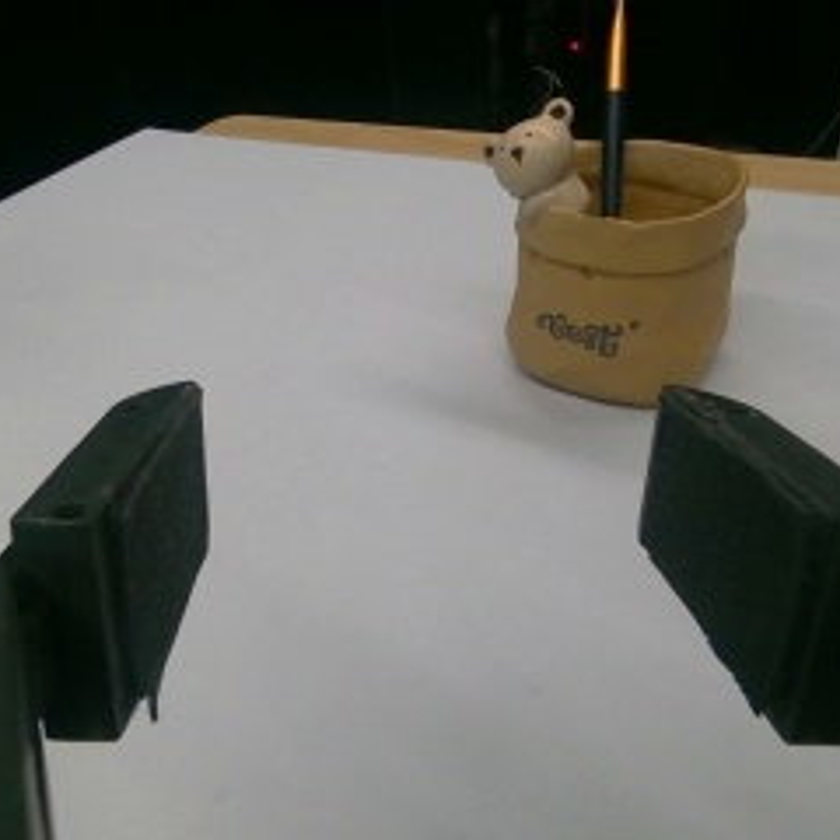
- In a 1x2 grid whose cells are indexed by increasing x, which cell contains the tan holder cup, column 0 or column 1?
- Column 1.
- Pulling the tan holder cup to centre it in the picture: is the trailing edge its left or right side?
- Right.
